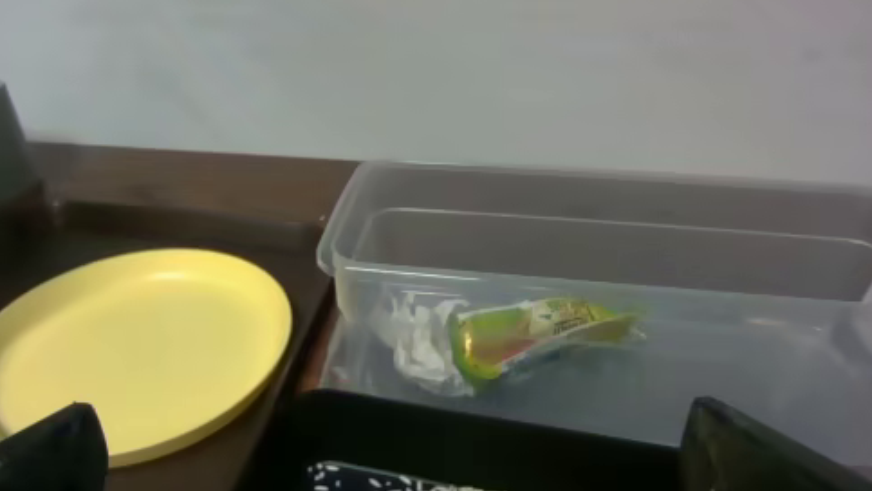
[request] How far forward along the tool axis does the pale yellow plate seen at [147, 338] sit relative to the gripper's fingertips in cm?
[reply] Looks like 23.5 cm.
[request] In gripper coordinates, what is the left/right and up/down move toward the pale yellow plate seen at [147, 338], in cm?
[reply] Move 14.8 cm left and 13.8 cm down.
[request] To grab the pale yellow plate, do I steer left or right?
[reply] Left, that's it.
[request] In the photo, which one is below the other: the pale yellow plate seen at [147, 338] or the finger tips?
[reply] In the photo, the finger tips are below the pale yellow plate seen at [147, 338].
